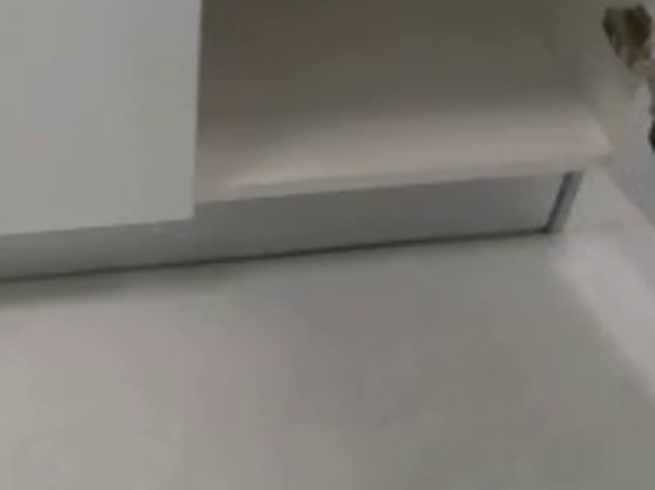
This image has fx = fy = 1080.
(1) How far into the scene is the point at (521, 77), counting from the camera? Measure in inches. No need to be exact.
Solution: approximately 37 inches
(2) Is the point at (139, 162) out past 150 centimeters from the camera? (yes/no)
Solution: no
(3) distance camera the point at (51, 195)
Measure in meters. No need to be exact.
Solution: approximately 0.78 meters
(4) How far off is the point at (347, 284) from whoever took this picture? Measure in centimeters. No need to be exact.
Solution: approximately 93 centimeters
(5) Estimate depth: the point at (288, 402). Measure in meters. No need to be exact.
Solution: approximately 0.85 meters
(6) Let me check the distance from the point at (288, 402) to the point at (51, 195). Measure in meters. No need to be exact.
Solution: approximately 0.24 meters
